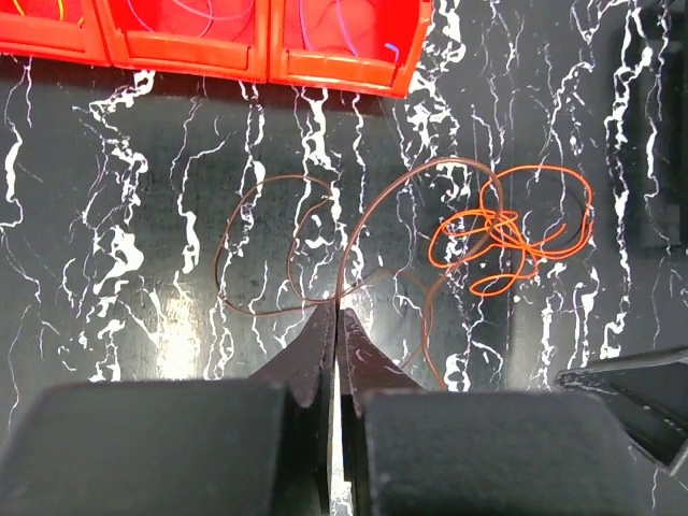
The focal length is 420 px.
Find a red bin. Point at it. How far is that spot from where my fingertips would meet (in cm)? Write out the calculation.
Where the fingertips would meet: at (340, 316), depth ≈ 14.9 cm
Red bin: at (355, 45), depth ≈ 38.4 cm
Ahead = object depth − fingertip depth = 38.4 − 14.9 = 23.5 cm
Right of the fingertips ≈ 1.1 cm
Down from the fingertips ≈ -21.9 cm
Total distance = √(ahead² + right² + down²) = √(23.5² + 1.1² + (-21.9)²) = 32.1 cm
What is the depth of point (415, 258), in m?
0.40
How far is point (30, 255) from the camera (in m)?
0.34
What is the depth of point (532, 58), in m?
0.42
